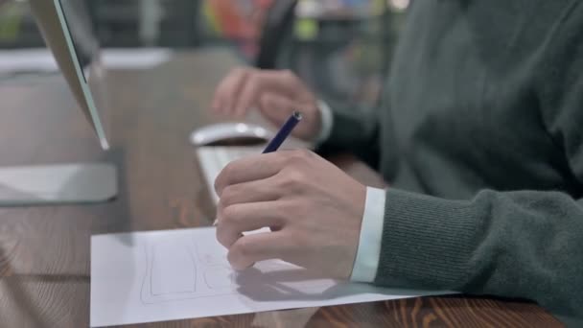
What's the grasp width for the blue pencil @ (281, 136)? -> About 0.8 centimetres.
Which is the closer of the two, the computer mouse @ (230, 134) or the blue pencil @ (281, 136)? -> That's the blue pencil.
The white shirt cuff @ (370, 237) is how far from the camera? -> The depth is 63.1 centimetres.
